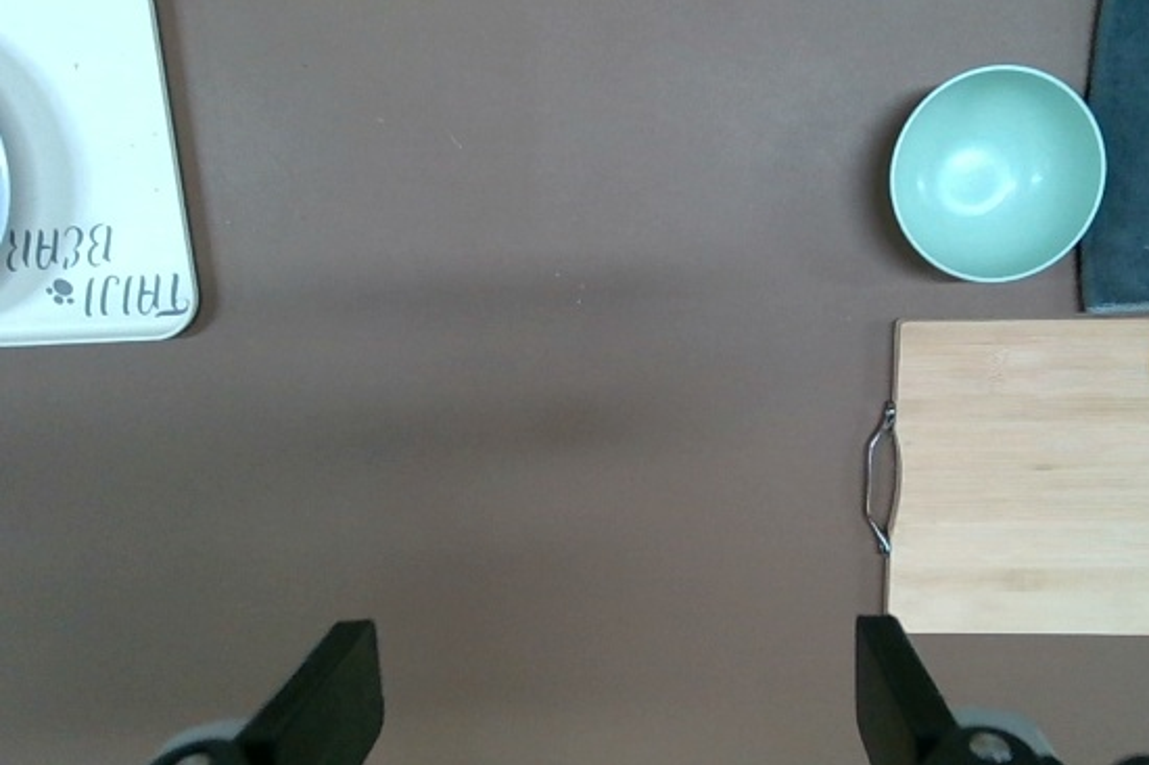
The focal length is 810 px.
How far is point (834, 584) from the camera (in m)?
0.607
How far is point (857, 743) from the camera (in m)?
0.630
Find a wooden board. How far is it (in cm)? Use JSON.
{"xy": [1066, 490], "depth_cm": 57.8}
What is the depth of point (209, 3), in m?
0.552
